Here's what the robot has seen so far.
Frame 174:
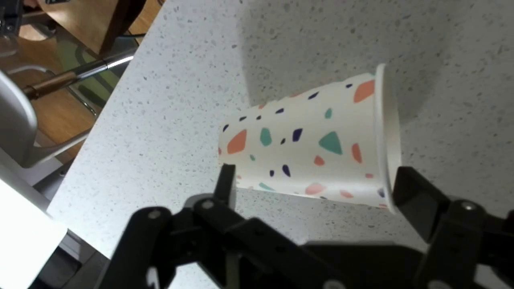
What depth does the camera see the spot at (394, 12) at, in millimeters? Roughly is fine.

183 mm

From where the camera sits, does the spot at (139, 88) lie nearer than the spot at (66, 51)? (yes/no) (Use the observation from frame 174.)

yes

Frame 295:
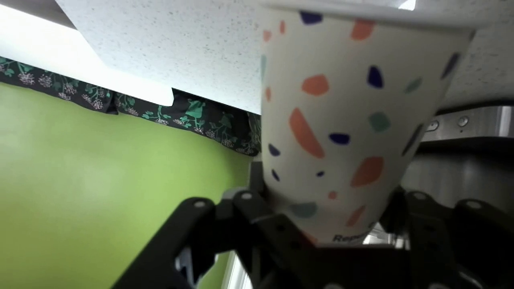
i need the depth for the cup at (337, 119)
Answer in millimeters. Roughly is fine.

92 mm

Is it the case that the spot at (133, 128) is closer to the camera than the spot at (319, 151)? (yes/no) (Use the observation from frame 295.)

no

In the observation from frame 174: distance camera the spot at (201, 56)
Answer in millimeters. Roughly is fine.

236 mm

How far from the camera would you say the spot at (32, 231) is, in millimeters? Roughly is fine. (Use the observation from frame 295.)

1895 mm

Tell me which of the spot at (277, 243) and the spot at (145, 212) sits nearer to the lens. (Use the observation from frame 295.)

the spot at (277, 243)

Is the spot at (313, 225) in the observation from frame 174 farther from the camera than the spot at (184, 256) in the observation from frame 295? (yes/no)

yes

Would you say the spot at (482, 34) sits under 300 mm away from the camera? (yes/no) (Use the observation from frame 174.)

yes

